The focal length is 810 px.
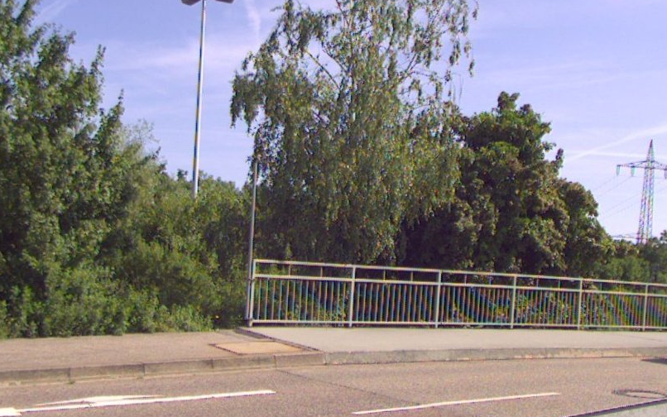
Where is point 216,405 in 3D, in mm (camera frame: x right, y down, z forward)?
(-1196, 1929, 8160)

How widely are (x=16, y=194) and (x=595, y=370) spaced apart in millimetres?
9718

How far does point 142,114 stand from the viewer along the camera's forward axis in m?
41.5

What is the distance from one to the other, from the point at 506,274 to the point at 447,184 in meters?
3.58

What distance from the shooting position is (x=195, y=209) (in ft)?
75.8

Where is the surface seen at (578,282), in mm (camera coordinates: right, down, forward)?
(5971, 1749, 20173)

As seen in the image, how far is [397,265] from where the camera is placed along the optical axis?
65.4 feet

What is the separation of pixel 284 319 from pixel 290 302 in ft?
4.14

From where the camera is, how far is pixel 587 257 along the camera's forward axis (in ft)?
71.0

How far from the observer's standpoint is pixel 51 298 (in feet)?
42.5

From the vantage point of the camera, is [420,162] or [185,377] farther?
[420,162]

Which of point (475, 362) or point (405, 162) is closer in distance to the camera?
point (475, 362)

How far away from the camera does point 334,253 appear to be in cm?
1742

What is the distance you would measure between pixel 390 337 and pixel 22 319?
602cm

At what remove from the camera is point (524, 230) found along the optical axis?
64.3ft

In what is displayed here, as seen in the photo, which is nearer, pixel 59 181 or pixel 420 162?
pixel 59 181

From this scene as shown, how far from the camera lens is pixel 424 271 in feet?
63.5

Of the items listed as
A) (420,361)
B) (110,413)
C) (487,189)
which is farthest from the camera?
(487,189)

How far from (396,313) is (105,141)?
7.84 metres

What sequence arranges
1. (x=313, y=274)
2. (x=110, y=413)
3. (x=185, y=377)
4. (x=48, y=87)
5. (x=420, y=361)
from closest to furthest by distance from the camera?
(x=110, y=413) < (x=185, y=377) < (x=420, y=361) < (x=48, y=87) < (x=313, y=274)

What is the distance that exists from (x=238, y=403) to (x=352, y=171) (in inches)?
364

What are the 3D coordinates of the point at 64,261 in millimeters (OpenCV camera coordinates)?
(-4659, 866, 13891)

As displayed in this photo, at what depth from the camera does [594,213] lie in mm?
21975
